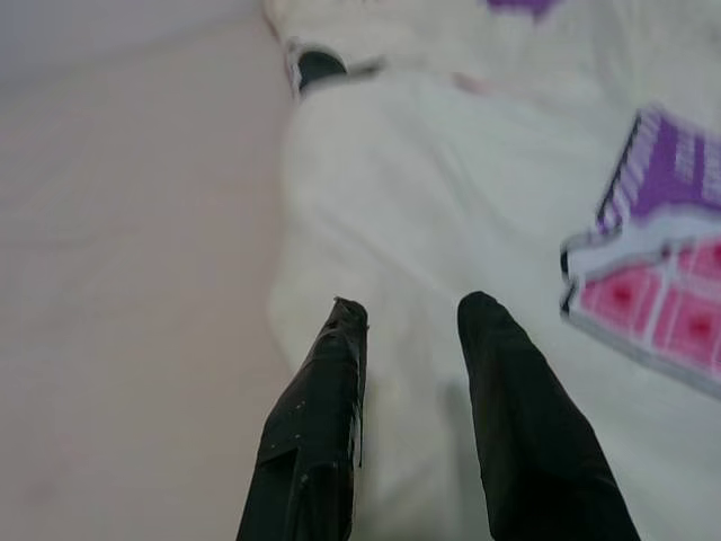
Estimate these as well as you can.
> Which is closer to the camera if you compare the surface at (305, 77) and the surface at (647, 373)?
the surface at (647, 373)
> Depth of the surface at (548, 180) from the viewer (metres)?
about 0.224 meters
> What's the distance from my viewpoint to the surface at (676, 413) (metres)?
about 0.171 meters
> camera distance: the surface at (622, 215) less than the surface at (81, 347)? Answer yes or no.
yes
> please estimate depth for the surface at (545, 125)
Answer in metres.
about 0.244 meters
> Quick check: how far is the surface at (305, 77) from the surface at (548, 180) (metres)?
about 0.352 meters
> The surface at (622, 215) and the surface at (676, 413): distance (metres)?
about 0.088 meters
